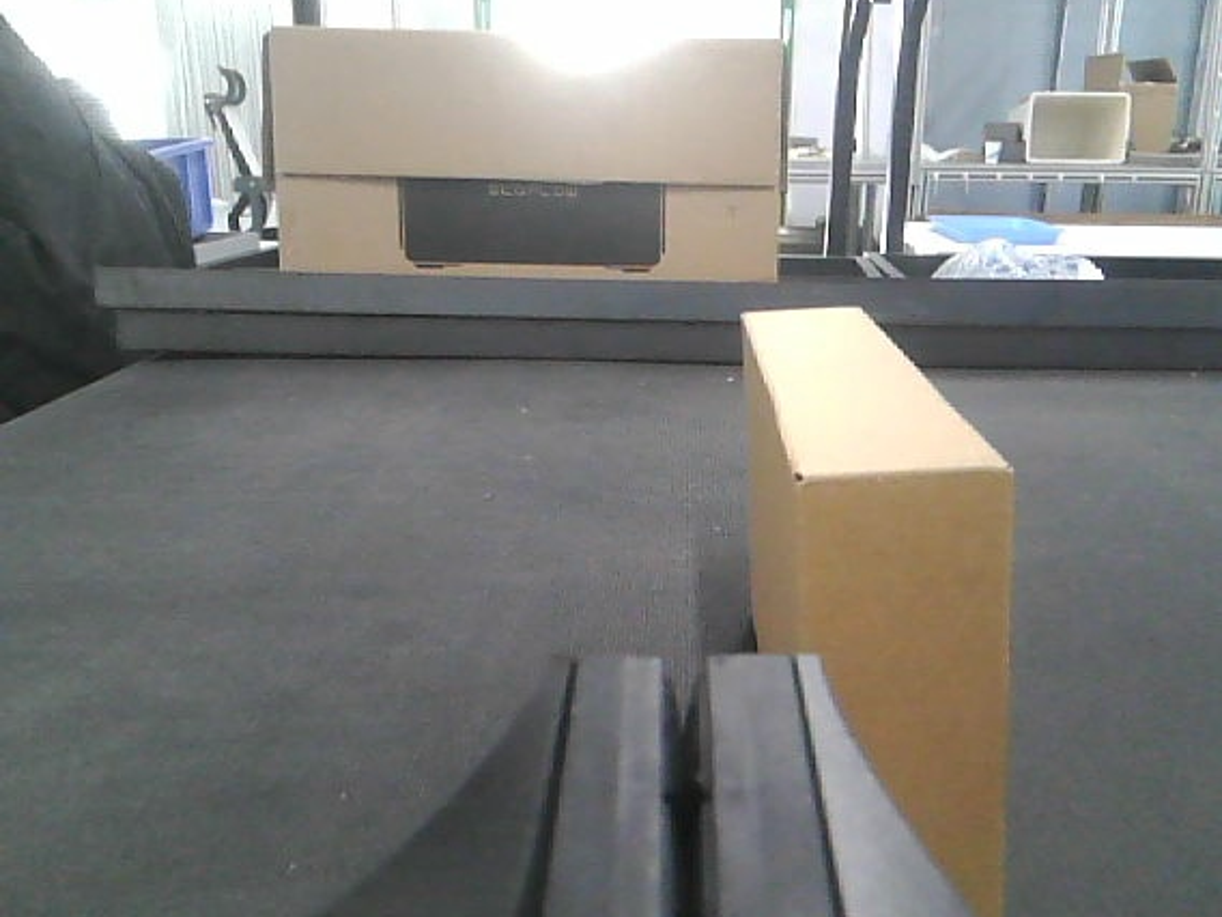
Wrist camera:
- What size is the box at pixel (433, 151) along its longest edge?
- 45.9 cm.
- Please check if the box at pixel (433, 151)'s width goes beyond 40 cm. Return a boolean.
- False
